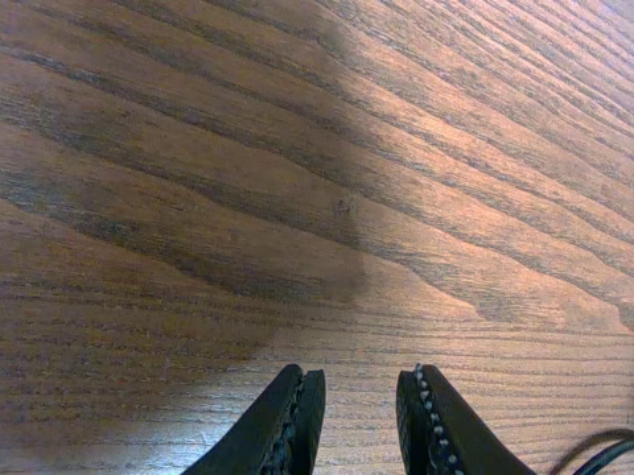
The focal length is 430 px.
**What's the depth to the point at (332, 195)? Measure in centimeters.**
about 12.0 cm

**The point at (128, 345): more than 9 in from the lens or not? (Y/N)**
N

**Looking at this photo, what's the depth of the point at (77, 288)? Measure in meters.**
about 0.098 m

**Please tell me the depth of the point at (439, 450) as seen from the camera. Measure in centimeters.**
about 6.6 cm

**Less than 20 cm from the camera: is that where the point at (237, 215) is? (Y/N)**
Y

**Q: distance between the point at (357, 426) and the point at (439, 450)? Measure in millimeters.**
about 61 mm

